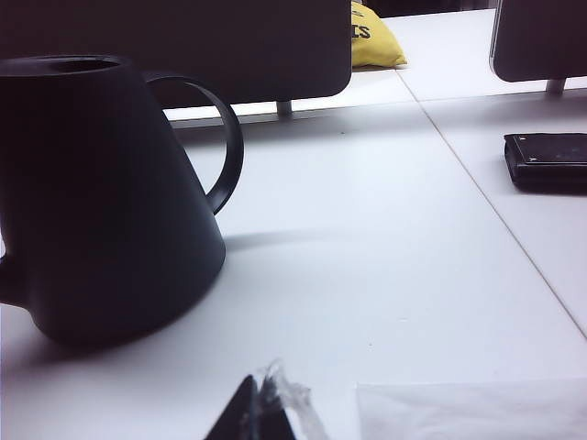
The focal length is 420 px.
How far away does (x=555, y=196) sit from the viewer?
0.391m

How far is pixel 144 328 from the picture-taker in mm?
288

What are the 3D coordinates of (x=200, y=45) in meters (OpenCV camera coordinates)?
(-0.136, -0.240, 0.579)

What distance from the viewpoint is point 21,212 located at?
24.3 centimetres

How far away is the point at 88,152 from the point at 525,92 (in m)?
0.626

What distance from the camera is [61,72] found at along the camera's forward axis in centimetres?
22.6

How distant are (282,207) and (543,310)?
23.7cm

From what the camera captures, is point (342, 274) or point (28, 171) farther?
point (342, 274)

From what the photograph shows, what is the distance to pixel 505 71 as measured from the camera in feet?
1.950

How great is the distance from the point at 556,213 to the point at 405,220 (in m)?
0.130

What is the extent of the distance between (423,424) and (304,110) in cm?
51.3

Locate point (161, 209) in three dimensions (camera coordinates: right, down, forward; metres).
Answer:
(-0.089, -0.006, 0.273)

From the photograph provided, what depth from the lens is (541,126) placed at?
0.525 metres

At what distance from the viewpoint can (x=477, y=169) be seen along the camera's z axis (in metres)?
0.448

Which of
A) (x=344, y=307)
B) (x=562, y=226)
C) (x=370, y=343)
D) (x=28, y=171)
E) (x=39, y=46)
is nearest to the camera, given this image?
(x=28, y=171)

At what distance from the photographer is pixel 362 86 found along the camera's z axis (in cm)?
72.9

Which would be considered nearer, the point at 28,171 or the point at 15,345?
the point at 28,171

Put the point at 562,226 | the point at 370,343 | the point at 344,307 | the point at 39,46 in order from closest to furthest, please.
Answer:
the point at 370,343 < the point at 344,307 < the point at 562,226 < the point at 39,46

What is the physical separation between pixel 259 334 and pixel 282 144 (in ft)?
1.053

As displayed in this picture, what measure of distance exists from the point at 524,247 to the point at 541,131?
248 mm

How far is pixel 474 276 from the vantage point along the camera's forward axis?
31.1cm

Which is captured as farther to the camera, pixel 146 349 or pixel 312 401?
pixel 146 349

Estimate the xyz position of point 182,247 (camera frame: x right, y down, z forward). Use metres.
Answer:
(-0.081, 0.020, 0.289)
